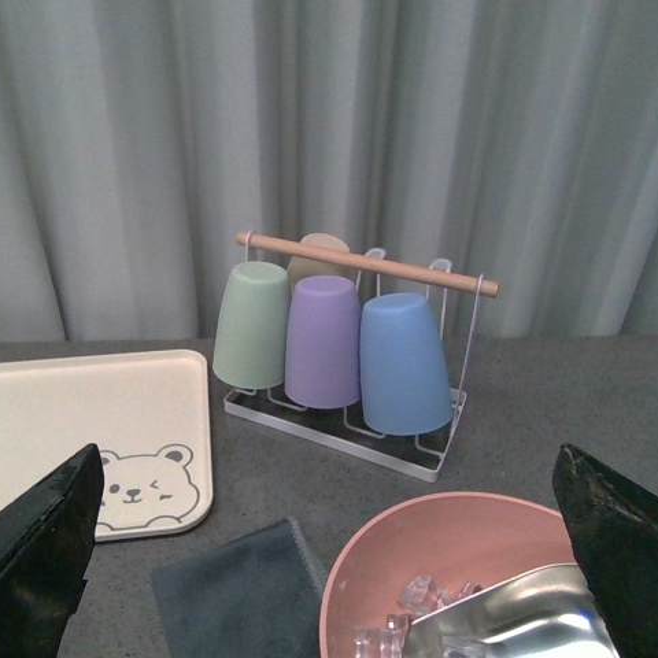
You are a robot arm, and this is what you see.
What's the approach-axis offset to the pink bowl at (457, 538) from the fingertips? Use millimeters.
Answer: 165
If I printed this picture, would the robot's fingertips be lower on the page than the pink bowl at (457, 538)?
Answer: No.
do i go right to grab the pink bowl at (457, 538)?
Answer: Yes.
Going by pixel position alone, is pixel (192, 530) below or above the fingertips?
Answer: Below.
